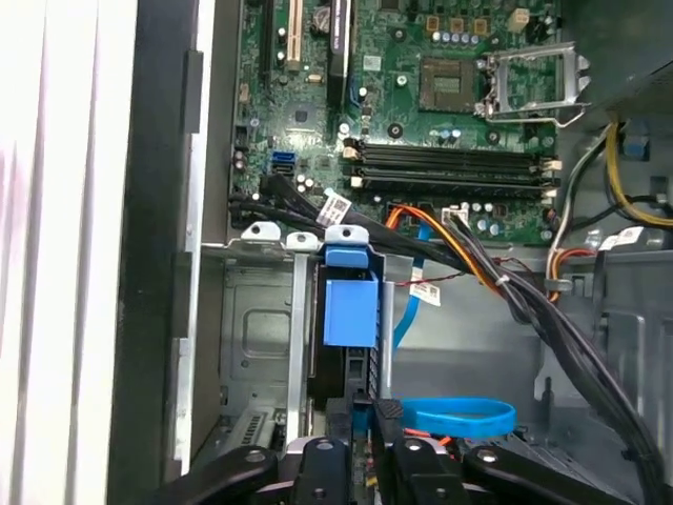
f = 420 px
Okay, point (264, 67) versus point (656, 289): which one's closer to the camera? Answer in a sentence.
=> Point (656, 289) is closer to the camera.
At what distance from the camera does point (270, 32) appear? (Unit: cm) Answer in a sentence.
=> Point (270, 32) sits about 30.6 cm away.
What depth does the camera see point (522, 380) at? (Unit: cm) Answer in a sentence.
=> I'd estimate 32.7 cm.
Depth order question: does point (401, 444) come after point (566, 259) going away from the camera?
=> no
